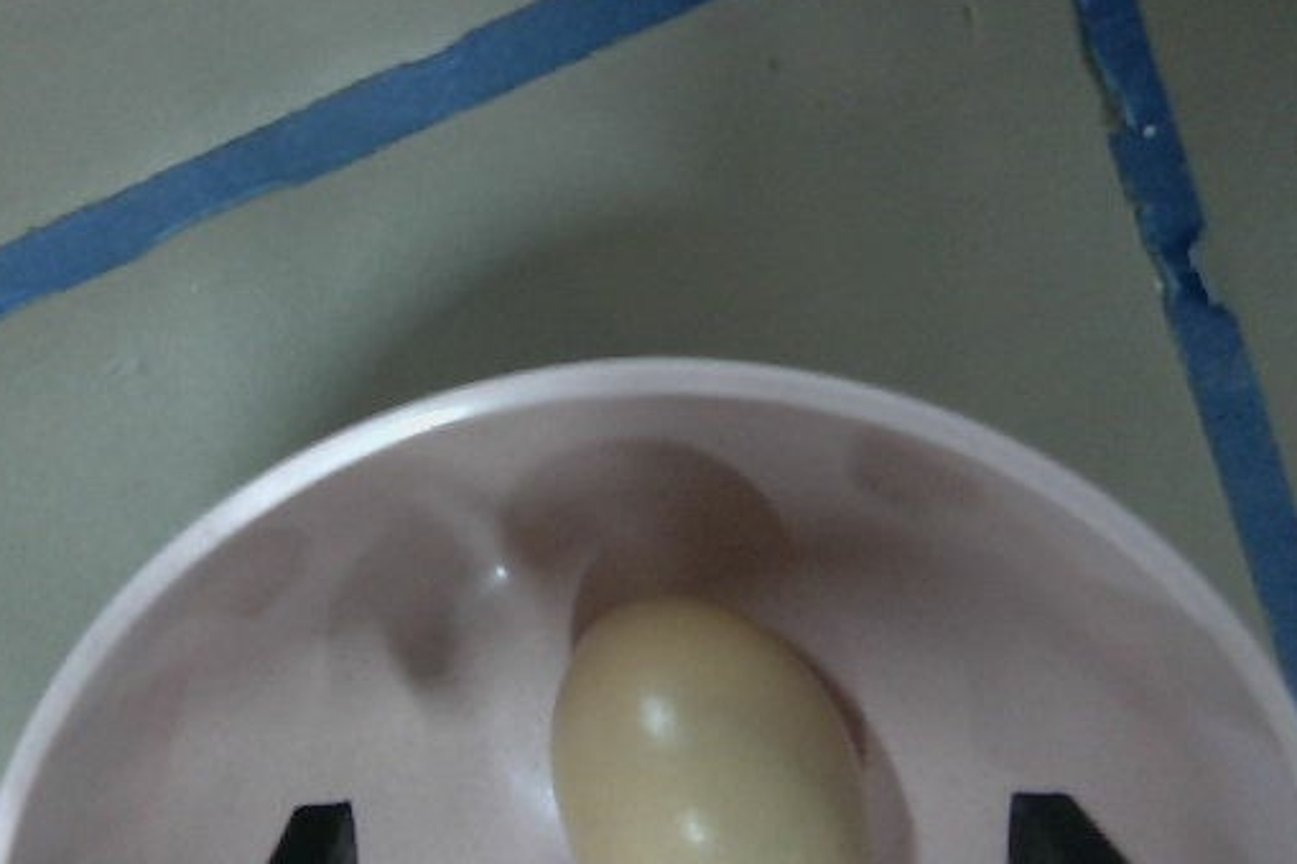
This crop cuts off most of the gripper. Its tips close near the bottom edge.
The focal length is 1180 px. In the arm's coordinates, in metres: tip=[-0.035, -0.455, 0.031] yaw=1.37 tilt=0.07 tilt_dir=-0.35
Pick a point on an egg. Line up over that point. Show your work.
Egg: pixel (709, 783)
Where the gripper would land: (674, 842)
Offset right in the picture ≈ 0.004 m
Offset up in the picture ≈ 0.008 m
Picture right, in the arm's axes = (cos(yaw), sin(yaw)) = (cos(1.37), sin(1.37)) = (0.199, 0.980)
Picture up, in the arm's axes = (-sin(yaw), cos(yaw)) = (-0.980, 0.199)
Move = offset right * picture right + offset up * picture up = 0.004 * (0.199, 0.980) + 0.008 * (-0.980, 0.199) = (-0.007, 0.006) m
Target = tip + move = (-0.035, -0.455) + (-0.007, 0.006) = (-0.042, -0.449) m
Length of the move = sqrt((-0.007)^2 + 0.006^2) = 0.009 m
Lined up before the move (within 0.02 m)? 0.009 < 0.02, so yes
